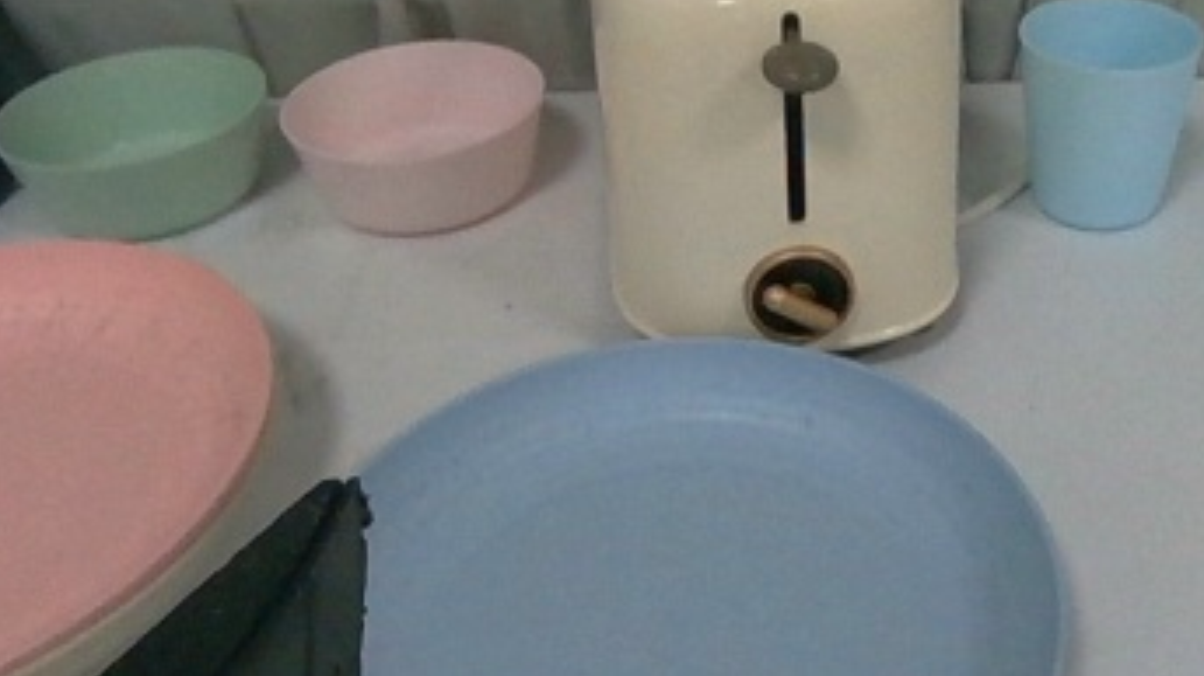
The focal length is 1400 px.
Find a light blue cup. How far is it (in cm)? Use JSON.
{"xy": [1107, 61], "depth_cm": 62.9}
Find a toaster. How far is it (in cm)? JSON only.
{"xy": [775, 54], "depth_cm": 44.8}
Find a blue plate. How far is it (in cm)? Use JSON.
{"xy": [719, 604], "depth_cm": 42.4}
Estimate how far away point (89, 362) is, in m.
0.534
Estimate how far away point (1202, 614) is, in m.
0.426
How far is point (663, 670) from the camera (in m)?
0.403
